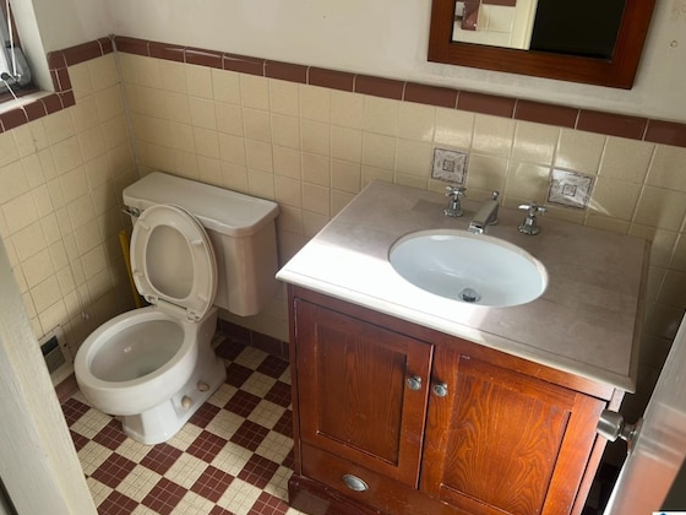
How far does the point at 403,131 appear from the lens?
175cm

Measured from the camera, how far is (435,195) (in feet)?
5.83

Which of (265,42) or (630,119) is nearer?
(630,119)

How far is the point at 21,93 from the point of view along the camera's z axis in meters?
1.86

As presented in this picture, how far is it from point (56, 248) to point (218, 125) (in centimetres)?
70

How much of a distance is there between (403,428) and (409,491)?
8.6 inches

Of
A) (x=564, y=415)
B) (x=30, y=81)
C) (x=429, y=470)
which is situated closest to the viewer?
(x=564, y=415)

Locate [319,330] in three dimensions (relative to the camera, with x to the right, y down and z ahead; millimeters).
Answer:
(-61, 185, 1514)

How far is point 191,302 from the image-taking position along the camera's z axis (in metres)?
2.09

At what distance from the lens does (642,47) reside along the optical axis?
1385 mm

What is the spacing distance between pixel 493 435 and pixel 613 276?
478 millimetres

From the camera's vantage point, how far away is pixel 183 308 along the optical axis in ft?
6.97

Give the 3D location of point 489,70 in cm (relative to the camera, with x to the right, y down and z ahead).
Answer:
(38, -49, 156)

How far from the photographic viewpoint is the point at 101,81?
6.70ft

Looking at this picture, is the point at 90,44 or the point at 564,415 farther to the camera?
the point at 90,44

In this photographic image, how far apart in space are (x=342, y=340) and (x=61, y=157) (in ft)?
3.88

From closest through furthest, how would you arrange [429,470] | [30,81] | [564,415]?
[564,415] < [429,470] < [30,81]

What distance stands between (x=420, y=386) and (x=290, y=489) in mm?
510

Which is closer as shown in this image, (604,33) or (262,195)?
(604,33)

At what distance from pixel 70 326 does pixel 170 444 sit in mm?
582

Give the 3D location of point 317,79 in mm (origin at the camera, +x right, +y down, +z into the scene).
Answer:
(-76, -540, 1794)

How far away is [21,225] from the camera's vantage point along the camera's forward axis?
189 centimetres

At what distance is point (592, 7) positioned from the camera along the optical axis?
1387 millimetres
